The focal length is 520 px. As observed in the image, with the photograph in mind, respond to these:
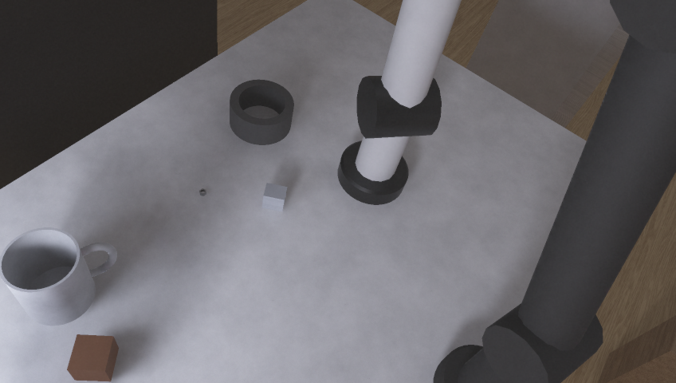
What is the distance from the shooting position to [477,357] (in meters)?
0.616

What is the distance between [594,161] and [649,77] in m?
0.073

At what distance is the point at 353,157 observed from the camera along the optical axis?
842mm

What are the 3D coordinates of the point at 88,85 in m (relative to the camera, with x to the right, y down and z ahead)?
(-0.594, -0.251, 1.247)

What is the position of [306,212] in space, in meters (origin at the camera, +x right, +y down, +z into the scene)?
(-0.048, 0.032, 0.807)

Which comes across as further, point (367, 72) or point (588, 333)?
point (367, 72)

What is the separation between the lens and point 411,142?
0.934 metres

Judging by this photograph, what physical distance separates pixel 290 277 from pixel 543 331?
360mm

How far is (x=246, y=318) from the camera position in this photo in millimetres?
692

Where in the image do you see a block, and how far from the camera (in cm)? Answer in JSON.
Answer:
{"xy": [93, 357], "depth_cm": 59.2}

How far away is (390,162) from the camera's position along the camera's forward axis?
78.7 centimetres

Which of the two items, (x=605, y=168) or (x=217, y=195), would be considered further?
(x=217, y=195)

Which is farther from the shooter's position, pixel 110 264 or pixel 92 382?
pixel 110 264

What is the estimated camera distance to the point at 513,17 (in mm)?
1962

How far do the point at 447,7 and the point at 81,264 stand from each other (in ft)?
1.680

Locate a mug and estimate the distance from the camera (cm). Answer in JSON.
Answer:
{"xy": [48, 266], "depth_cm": 67.2}

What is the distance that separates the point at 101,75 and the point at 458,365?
1.062 metres

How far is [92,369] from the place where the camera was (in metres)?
0.585

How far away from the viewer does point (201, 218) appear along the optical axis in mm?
768
